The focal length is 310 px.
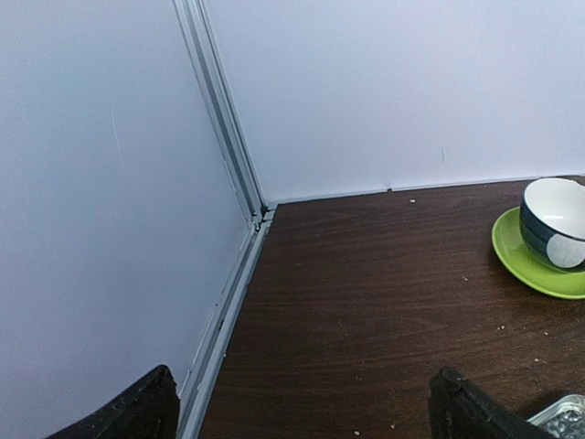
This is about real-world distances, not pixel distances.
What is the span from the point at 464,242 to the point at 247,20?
16.24 inches

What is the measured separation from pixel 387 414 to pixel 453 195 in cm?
32.0

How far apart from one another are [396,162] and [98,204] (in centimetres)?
40.4

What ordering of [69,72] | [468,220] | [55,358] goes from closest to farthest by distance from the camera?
[55,358] < [69,72] < [468,220]

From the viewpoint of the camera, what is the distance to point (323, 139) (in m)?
0.45

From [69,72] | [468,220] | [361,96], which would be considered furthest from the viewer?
[361,96]

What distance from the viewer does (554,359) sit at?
177 millimetres

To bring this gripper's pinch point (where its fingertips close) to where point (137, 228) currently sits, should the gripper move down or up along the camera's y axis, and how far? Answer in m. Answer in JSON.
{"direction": "up", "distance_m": 0.053}

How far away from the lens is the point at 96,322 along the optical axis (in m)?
0.19

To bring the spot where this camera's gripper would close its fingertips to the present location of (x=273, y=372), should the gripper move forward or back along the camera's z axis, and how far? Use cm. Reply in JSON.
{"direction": "forward", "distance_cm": 15.0}

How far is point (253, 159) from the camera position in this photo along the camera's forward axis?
1.611ft

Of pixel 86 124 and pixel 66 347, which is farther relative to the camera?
pixel 86 124

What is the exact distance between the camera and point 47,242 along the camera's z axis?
0.16m

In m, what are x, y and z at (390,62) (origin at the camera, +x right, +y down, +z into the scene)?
(0.126, -0.230, 0.373)

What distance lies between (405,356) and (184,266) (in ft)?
0.79

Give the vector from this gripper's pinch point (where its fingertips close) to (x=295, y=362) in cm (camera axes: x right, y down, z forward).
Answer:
(-0.5, 6.2, 15.4)

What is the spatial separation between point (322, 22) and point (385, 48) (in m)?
0.09

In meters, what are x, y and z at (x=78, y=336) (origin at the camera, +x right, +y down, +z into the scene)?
(-0.159, 0.077, 0.172)

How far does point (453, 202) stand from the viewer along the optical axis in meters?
0.39

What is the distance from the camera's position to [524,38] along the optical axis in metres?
0.30

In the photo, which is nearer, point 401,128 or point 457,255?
point 457,255

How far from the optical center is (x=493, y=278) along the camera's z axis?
26.6 cm

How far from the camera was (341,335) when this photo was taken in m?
0.26

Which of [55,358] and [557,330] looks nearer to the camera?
[55,358]

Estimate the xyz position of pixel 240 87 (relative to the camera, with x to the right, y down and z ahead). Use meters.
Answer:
(-0.090, -0.213, 0.427)

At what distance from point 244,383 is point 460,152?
430 mm

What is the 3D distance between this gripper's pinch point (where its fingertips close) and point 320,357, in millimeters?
165
